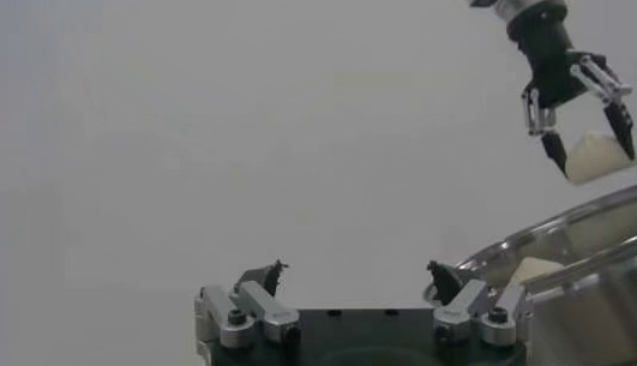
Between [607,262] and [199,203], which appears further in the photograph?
[199,203]

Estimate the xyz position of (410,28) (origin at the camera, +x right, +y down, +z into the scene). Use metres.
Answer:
(0.174, -0.290, 0.728)

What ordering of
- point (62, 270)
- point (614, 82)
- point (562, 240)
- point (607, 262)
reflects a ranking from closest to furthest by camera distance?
point (607, 262) < point (614, 82) < point (562, 240) < point (62, 270)

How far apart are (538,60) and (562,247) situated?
0.753 feet

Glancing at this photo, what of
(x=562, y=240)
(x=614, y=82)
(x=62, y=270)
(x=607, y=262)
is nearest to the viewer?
(x=607, y=262)

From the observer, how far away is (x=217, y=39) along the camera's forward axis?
716mm

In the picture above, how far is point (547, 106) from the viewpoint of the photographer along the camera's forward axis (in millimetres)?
436

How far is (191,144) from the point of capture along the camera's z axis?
69.4 centimetres

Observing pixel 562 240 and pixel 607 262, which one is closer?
pixel 607 262

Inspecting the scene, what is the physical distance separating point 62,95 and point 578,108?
0.930 meters

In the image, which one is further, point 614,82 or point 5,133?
point 5,133

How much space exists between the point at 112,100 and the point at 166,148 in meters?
0.128

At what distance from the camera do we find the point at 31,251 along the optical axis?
0.668m

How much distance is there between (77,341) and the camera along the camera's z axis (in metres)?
0.654

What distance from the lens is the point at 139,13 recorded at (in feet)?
2.341

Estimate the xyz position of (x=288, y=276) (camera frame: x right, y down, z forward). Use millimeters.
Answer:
(-50, 157, 667)

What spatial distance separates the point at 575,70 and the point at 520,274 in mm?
235

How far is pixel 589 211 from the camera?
0.461m

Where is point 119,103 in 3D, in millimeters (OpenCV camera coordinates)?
(-346, -138, 697)

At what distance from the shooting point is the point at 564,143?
69.9 cm

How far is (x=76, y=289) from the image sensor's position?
0.663 metres

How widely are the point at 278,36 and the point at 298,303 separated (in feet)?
1.549

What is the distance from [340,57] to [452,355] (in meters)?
0.650
